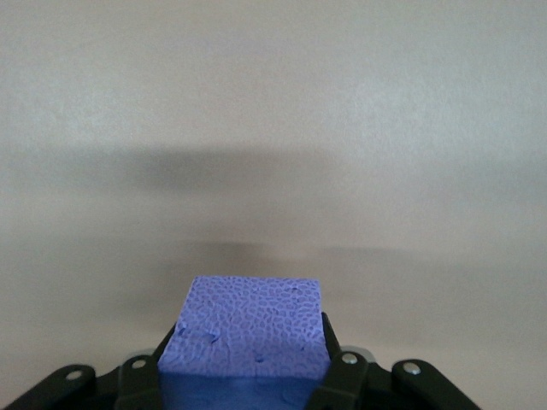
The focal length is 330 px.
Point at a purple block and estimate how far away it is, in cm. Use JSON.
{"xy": [242, 326], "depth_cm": 12.6}
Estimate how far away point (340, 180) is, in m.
0.233
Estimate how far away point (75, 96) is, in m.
0.237
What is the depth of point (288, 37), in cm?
21.9
